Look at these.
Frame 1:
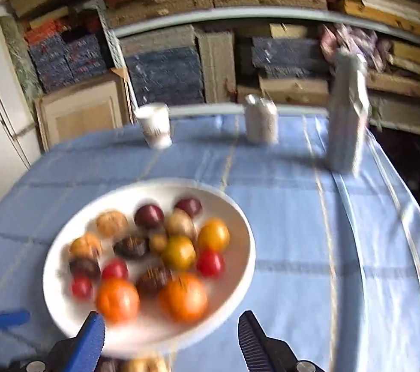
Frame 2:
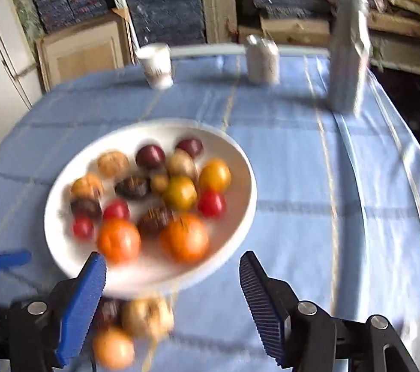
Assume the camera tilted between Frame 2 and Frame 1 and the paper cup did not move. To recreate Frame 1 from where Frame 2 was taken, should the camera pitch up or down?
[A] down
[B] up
B
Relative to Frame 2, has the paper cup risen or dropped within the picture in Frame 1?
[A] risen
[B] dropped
B
